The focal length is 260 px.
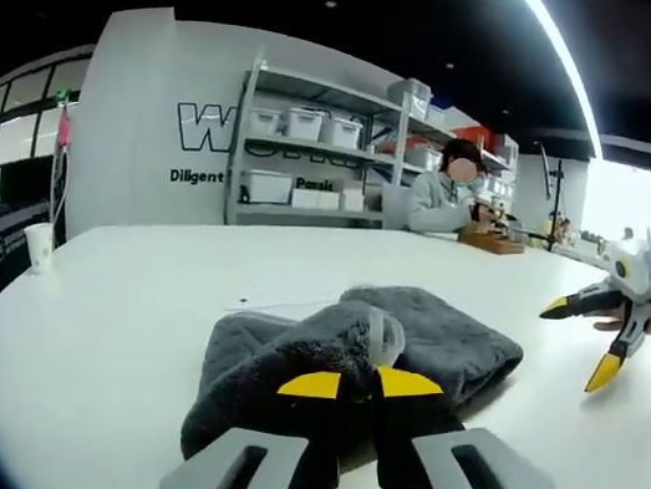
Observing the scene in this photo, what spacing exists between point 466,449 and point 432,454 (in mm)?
11

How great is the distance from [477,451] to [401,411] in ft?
0.096

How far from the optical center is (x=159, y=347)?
161mm

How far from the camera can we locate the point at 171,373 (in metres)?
0.139

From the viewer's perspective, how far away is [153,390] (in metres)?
0.123

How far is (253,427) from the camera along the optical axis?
0.221 ft

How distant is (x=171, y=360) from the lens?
0.497ft

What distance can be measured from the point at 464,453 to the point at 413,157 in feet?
5.192

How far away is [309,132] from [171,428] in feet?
4.079

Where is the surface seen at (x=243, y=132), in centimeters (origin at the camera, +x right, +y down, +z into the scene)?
(-37.5, -49.5, 106.2)

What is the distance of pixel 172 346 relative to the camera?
165 mm

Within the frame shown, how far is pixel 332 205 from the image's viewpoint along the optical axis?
1.218 m

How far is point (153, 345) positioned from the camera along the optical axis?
0.162 metres

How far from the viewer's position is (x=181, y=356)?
0.517 ft

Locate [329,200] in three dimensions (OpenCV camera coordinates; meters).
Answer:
(0.015, -0.200, 1.206)

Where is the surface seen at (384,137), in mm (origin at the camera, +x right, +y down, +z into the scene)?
(343, -657, 1490)
